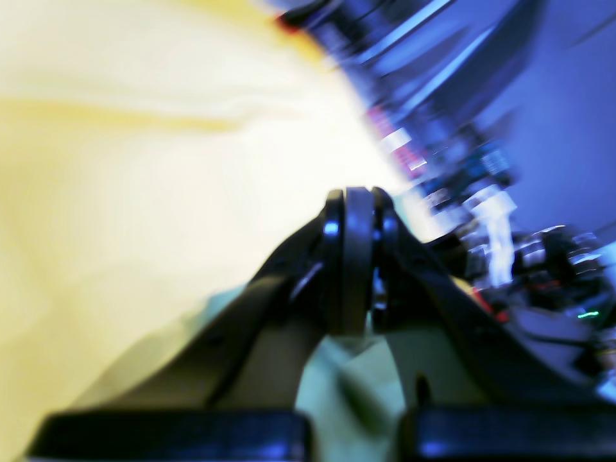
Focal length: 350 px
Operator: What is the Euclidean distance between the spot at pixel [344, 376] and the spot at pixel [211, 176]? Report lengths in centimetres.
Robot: 16.3
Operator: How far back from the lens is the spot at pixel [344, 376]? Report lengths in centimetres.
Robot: 23.2
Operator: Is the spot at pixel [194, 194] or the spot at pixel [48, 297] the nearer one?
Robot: spot at pixel [48, 297]
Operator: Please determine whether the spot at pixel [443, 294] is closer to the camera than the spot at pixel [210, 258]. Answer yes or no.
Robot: Yes.
